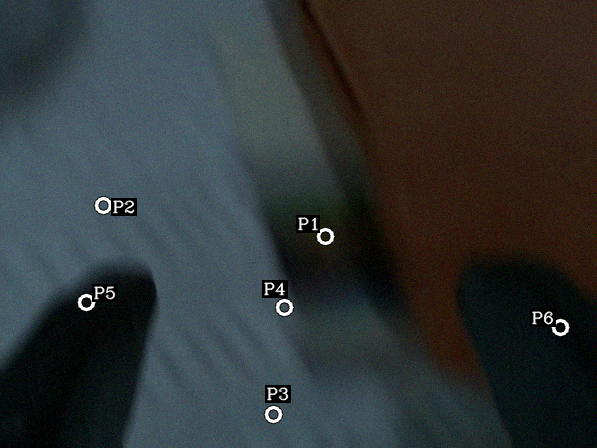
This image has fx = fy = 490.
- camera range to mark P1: 27.3 centimeters
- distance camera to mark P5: 7.6 centimeters
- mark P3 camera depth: 22.5 centimeters
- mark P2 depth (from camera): 27.6 centimeters
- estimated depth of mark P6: 7.0 centimeters
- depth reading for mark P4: 24.9 centimeters
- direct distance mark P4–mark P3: 5.3 centimeters
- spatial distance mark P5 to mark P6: 7.2 centimeters
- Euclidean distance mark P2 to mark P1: 13.0 centimeters
